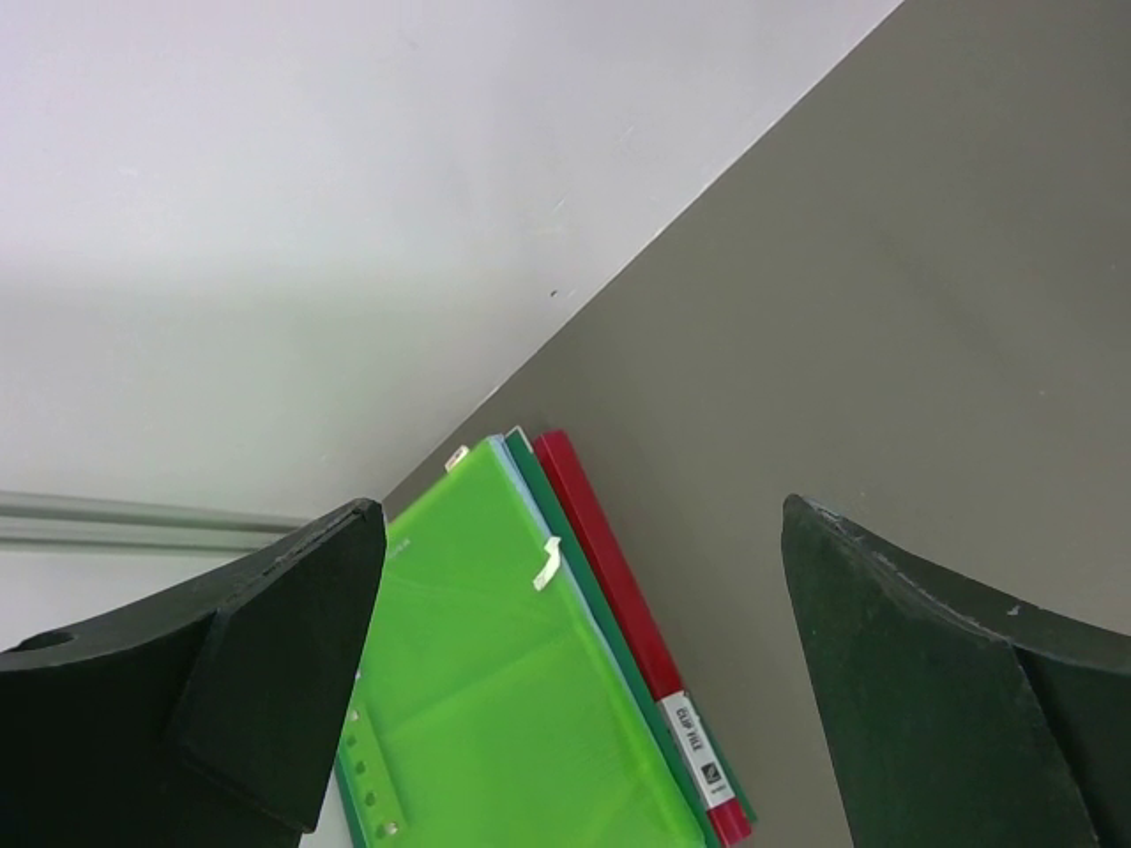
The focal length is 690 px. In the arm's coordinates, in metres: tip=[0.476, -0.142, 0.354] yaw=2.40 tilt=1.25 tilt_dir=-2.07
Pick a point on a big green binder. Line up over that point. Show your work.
Big green binder: pixel (497, 732)
Going straight down, the gripper lands at: (919, 594)
Offset right in the picture ≈ -0.269 m
Offset up in the picture ≈ -0.087 m
Picture right, in the arm's axes = (cos(yaw), sin(yaw)) = (cos(2.40), sin(2.40)) = (-0.737, 0.675)
Picture up, in the arm's axes = (-sin(yaw), cos(yaw)) = (-0.675, -0.737)
Move = offset right × picture right + offset up × picture up = -0.269 × (-0.737, 0.675) + (-0.087) × (-0.675, -0.737) = (0.257, -0.117) m
Goal = tip + move = (0.476, -0.142) + (0.257, -0.117) = (0.733, -0.259) m
Length of the move = √(0.257² + (-0.117)²) = 0.282 m
Lined up before moving (within 0.02 m)? 0.282 ≥ 0.02, so no
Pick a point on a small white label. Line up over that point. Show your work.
Small white label: pixel (704, 767)
Going straight down, the gripper lands at: (919, 594)
Offset right in the picture ≈ -0.141 m
Offset up in the picture ≈ -0.104 m
Picture right, in the arm's axes = (cos(yaw), sin(yaw)) = (cos(2.40), sin(2.40)) = (-0.737, 0.675)
Picture up, in the arm's axes = (-sin(yaw), cos(yaw)) = (-0.675, -0.737)
Move = offset right × picture right + offset up × picture up = -0.141 × (-0.737, 0.675) + (-0.104) × (-0.675, -0.737) = (0.174, -0.019) m
Goal = tip + move = (0.476, -0.142) + (0.174, -0.019) = (0.650, -0.161) m
Length of the move = √(0.174² + (-0.019)²) = 0.175 m
Lined up before moving (within 0.02 m)? 0.175 ≥ 0.02, so no
